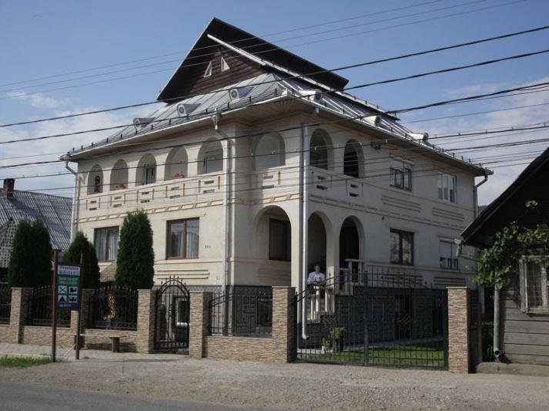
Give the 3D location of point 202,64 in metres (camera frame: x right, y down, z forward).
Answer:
(-3.06, -6.03, 27.56)

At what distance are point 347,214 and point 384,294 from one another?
143 inches

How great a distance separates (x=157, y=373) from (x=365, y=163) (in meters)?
12.4

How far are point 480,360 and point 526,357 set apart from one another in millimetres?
955

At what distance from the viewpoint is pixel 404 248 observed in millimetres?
26181

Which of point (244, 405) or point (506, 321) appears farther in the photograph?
point (506, 321)

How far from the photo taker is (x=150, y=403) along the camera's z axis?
1110 centimetres

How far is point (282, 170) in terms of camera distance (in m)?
21.8

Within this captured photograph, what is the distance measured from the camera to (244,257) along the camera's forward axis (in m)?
22.4

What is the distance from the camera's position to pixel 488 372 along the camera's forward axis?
13.8m

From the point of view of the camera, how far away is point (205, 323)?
57.4 ft

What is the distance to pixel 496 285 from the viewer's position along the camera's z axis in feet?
46.2

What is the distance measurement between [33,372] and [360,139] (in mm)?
13878

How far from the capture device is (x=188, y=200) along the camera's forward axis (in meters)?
24.0

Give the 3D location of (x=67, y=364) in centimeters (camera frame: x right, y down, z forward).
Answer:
(-529, 407, 1654)

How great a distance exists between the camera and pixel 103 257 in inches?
1094

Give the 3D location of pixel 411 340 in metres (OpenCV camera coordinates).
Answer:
(4.54, 4.49, 21.42)

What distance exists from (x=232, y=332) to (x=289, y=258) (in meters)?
6.32

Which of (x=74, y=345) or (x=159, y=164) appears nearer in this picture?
(x=74, y=345)

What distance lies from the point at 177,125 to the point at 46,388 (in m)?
12.4

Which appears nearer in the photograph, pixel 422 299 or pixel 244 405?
pixel 244 405

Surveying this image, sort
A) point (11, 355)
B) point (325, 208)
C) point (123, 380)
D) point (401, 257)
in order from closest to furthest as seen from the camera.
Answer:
1. point (123, 380)
2. point (11, 355)
3. point (325, 208)
4. point (401, 257)

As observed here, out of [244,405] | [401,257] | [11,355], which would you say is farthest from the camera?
[401,257]
